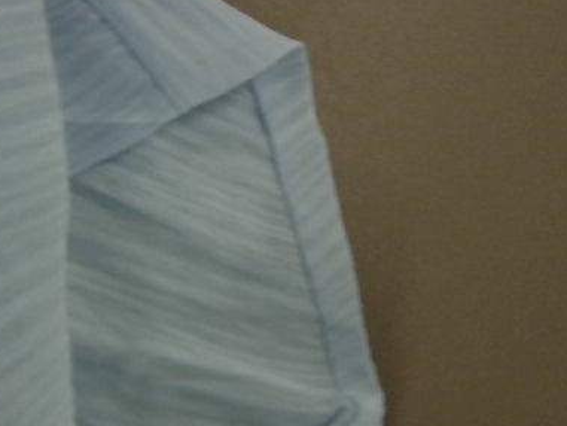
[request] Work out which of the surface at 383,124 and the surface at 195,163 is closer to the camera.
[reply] the surface at 195,163
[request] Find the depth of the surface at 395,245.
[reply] 7.5 inches
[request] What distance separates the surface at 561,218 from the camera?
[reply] 8.6 inches
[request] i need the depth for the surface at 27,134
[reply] 5.5 inches
